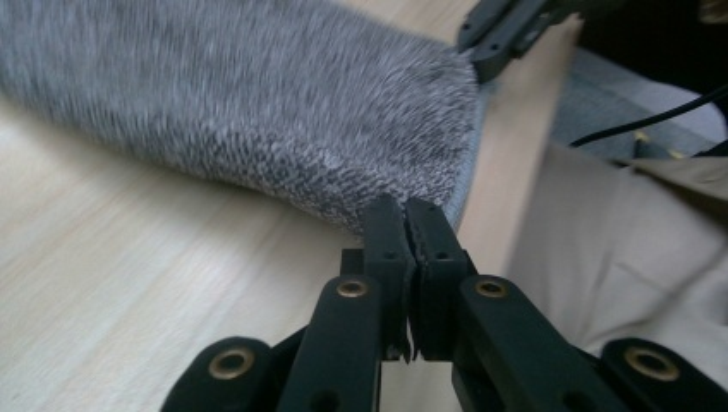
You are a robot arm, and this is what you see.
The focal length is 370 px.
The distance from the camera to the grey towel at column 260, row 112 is 15.1 centimeters.
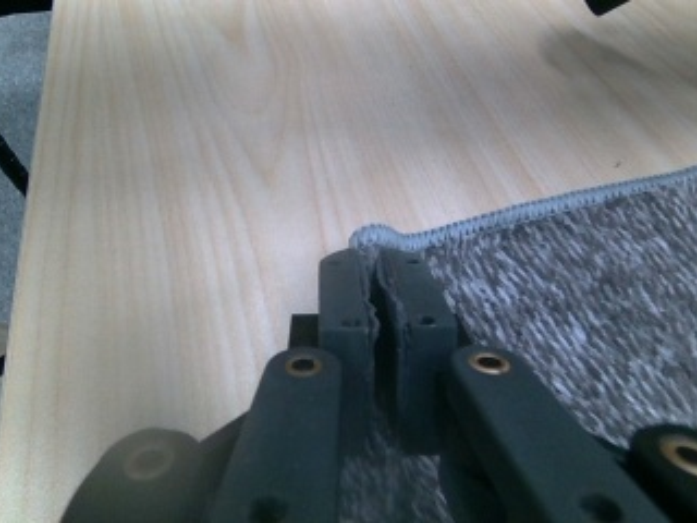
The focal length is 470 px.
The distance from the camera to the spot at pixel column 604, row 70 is 17.3 centimeters.
